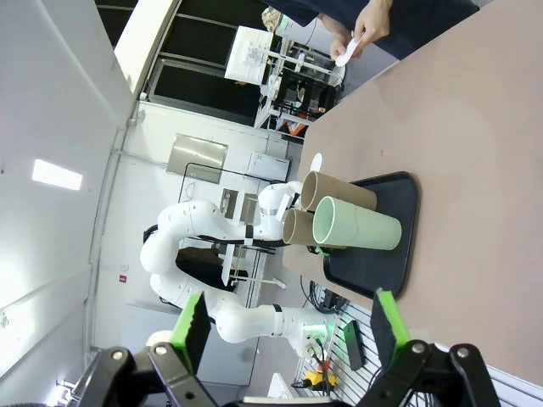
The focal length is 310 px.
If you ran a tape measure from the lens to each object, which of the bright strip ceiling light or the cup would give the larger reading?
The bright strip ceiling light.
To move the bright strip ceiling light away from the middle of the image, do I slide it left or right?
Left.
If someone behind the camera can't find the cup, should I say check to the right or left of the bright strip ceiling light?
Right.
